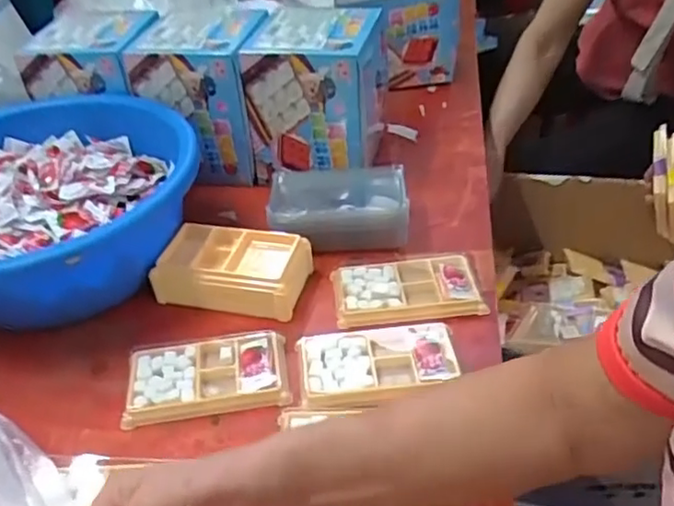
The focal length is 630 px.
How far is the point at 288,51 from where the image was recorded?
0.671 meters

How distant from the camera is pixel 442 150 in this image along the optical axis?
826 millimetres

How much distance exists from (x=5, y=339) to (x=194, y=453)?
9.31 inches

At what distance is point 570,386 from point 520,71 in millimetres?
793

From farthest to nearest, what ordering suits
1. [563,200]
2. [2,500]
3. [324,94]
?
[563,200] → [324,94] → [2,500]

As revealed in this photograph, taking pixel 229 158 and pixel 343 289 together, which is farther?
pixel 229 158

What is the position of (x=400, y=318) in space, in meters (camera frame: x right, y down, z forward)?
(0.057, 0.061, 0.579)

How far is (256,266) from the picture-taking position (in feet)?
2.014

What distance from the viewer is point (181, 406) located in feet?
1.654

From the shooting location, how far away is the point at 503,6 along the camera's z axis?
6.652 feet

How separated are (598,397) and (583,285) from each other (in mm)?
623

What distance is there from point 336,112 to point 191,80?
0.166 meters

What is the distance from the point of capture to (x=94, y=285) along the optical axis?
561mm

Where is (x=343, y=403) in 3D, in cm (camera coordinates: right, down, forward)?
(0.5, 12.2, 50.7)

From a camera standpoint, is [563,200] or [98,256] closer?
[98,256]

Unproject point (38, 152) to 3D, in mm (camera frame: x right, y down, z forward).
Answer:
(-338, -112, 705)

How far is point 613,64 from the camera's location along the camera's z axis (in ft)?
3.653

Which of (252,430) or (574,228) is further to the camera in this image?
(574,228)

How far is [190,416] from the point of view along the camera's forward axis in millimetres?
507

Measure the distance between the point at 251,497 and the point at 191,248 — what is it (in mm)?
350

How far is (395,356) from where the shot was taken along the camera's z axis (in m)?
0.533

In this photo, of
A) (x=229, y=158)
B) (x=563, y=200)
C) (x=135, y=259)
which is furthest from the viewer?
(x=563, y=200)

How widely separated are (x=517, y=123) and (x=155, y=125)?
0.601 m
